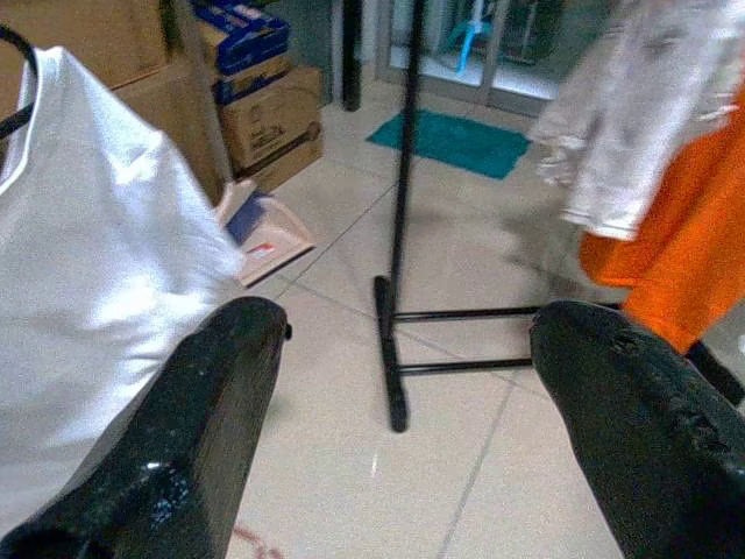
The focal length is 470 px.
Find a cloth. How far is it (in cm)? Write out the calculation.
Pixel: (653, 86)
Opposite edges: (583, 60), (694, 137)
Size in pixels = √((694 - 583)² + (137 - 60)²) = 135 px
Physical size ≈ 17.8 cm
Depth = focal length × physical size / size in pixels = 470 × 17.8 / 135 = 62.0 cm
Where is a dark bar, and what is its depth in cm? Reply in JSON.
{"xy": [417, 369], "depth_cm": 92.6}
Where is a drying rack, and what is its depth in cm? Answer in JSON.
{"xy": [389, 313], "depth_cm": 89.6}
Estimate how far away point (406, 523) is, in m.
0.74
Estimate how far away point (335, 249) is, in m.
1.22
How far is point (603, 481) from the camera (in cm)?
7.8
